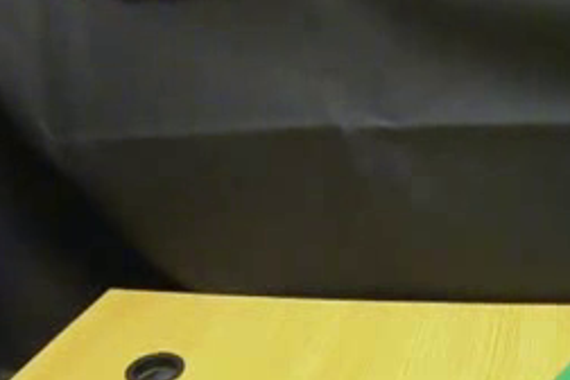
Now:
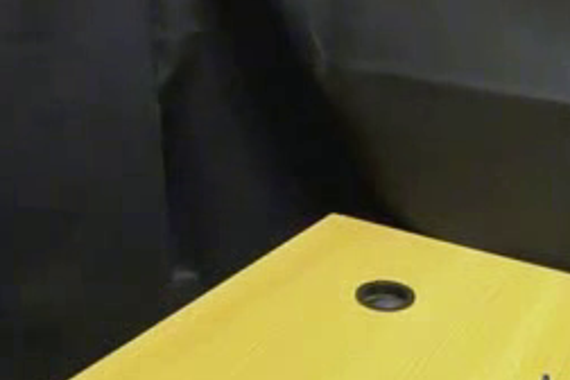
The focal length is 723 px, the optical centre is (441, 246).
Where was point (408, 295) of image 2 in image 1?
[177, 364]
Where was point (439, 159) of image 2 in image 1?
[189, 209]
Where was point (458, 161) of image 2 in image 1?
[207, 208]
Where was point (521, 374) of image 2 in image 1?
out of view
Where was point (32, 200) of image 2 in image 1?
out of view
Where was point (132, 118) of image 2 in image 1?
out of view
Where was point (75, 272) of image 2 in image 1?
out of view
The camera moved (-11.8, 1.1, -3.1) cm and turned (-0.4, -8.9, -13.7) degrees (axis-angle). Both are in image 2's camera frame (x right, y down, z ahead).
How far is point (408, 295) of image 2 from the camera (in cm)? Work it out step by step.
Match in image 1: (177, 364)
Lens distortion: too large to triangulate
Depth ≈ 62.9 cm
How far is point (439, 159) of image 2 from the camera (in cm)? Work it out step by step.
Match in image 1: (189, 209)
Lens distortion: too large to triangulate
Depth ≈ 72.4 cm
